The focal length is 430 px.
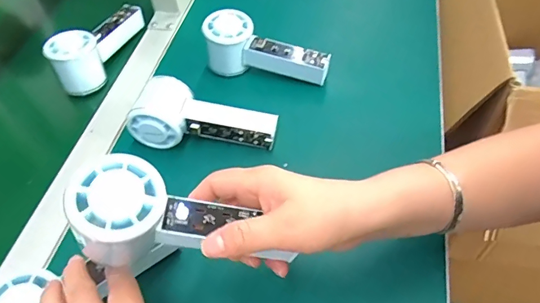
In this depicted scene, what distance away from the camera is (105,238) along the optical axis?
24.6cm

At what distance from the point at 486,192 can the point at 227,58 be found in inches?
12.31

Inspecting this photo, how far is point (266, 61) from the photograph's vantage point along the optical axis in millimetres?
498

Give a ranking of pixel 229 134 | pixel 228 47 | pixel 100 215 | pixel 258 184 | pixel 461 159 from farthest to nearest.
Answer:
pixel 228 47
pixel 229 134
pixel 461 159
pixel 258 184
pixel 100 215

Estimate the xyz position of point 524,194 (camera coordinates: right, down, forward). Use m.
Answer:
(0.200, 0.033, 0.335)

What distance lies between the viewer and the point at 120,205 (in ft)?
0.85

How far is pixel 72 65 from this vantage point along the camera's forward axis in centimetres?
48.9

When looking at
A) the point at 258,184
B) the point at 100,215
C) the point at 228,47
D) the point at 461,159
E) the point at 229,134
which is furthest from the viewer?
the point at 228,47

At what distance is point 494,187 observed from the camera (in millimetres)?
336

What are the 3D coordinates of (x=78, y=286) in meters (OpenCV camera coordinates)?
(-0.130, 0.091, 0.289)

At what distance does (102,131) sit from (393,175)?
1.058 feet

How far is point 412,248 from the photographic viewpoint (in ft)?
1.17

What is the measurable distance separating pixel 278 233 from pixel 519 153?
8.36 inches

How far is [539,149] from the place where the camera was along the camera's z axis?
33.8 centimetres

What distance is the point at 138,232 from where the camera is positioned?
25.4 cm

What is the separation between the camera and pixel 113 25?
0.55 m

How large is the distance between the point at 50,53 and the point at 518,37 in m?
1.02

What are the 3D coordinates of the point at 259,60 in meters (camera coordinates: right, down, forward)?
(-0.013, -0.106, 0.500)

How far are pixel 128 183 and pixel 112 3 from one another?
0.79 meters

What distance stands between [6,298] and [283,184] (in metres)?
0.22

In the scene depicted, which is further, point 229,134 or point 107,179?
point 229,134

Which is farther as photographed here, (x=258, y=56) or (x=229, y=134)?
(x=258, y=56)

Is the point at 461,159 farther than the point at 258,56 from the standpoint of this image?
No
